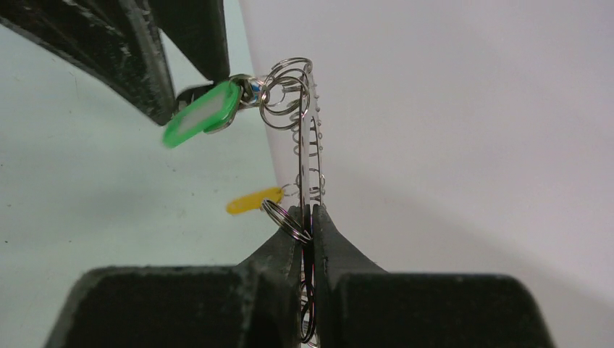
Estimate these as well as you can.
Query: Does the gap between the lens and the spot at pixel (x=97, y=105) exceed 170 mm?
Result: yes
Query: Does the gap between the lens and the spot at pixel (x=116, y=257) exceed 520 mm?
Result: no
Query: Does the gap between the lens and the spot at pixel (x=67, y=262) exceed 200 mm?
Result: yes
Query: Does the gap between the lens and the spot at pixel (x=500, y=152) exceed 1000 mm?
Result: no
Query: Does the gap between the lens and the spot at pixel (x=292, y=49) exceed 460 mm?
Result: yes
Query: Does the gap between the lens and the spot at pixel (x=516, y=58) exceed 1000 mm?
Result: no
